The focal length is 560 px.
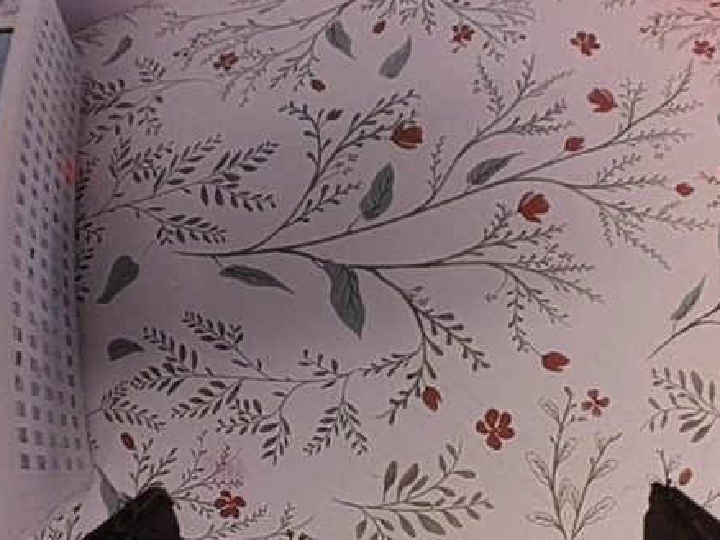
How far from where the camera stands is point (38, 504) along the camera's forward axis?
0.19 metres

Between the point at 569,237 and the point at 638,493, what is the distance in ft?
0.40

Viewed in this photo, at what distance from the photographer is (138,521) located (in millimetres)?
84

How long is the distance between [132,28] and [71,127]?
9.4cm

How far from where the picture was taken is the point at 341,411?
24.7cm

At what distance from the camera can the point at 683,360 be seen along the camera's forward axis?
22.2 centimetres

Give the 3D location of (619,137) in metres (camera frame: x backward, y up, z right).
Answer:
(-0.259, 0.068, 0.132)

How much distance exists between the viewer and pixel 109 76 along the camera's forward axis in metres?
0.34

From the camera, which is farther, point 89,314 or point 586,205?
point 89,314

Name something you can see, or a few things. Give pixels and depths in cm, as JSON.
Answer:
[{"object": "basket", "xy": [30, 268], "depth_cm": 22.7}]

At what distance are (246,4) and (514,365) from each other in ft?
0.90

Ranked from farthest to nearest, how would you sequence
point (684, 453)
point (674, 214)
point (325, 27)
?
point (325, 27) > point (674, 214) > point (684, 453)

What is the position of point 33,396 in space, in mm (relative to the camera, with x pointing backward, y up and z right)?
(-208, -54, -139)

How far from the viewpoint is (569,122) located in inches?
10.46

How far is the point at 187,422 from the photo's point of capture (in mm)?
259

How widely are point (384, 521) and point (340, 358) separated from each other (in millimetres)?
76

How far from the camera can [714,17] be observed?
26.8cm
